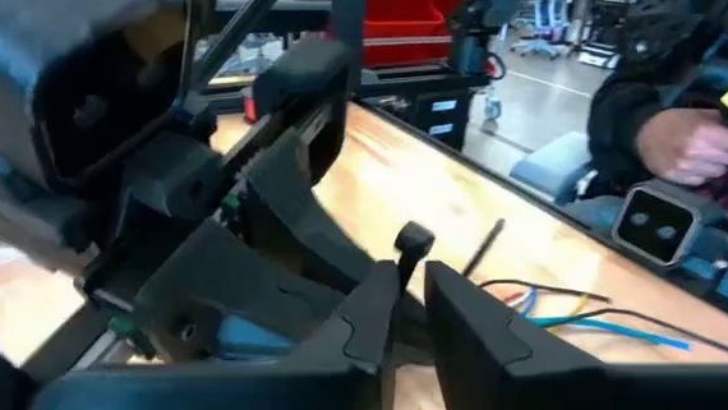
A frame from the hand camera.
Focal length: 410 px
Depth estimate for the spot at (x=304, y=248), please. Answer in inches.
5.6
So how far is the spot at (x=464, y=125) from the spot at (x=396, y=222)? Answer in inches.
17.3
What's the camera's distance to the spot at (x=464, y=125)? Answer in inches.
28.1
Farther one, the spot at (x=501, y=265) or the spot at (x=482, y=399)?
spot at (x=501, y=265)
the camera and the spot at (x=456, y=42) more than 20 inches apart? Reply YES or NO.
YES
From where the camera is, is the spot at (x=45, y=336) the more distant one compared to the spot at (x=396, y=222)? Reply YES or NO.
NO
